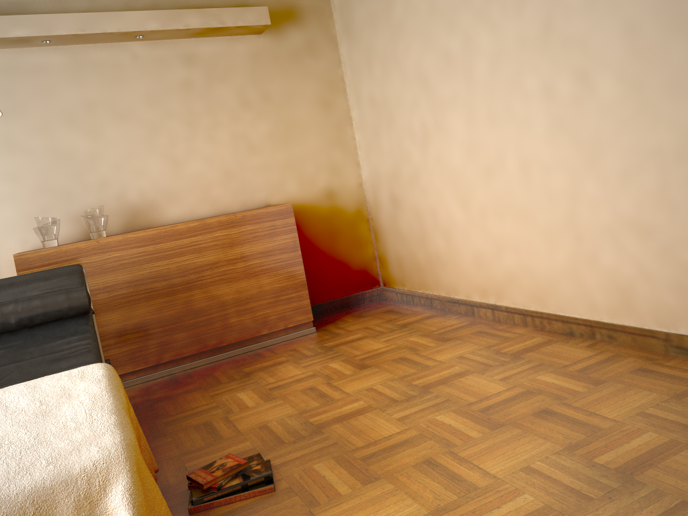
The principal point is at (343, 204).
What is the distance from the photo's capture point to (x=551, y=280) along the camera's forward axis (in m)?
3.06

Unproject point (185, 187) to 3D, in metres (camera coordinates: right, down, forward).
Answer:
(-1.10, -0.12, 4.14)

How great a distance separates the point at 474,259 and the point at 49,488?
8.70ft

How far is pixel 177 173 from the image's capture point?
4.12m

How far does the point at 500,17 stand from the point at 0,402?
2.72m

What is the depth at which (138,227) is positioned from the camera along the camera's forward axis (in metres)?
3.99

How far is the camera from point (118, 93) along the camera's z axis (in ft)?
13.1

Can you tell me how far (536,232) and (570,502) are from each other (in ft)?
5.51

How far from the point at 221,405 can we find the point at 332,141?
234 cm

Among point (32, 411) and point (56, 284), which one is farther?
point (56, 284)

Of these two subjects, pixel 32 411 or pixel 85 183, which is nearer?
pixel 32 411

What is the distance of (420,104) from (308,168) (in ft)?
3.64

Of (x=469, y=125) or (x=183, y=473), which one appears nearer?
(x=183, y=473)

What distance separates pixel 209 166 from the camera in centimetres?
422

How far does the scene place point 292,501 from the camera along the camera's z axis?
1867 mm

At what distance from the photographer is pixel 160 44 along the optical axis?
4.11 m

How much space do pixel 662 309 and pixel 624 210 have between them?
44 cm

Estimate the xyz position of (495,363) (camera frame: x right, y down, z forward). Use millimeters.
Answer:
(710, 747, 2782)

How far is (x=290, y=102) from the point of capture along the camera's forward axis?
4498 millimetres

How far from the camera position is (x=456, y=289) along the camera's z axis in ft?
12.6

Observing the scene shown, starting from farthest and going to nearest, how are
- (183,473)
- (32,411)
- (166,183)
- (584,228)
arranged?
(166,183), (584,228), (183,473), (32,411)

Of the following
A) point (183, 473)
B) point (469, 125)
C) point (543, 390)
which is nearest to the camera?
point (183, 473)

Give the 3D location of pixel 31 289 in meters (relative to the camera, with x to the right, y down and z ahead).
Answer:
(-1.47, 0.40, 2.80)
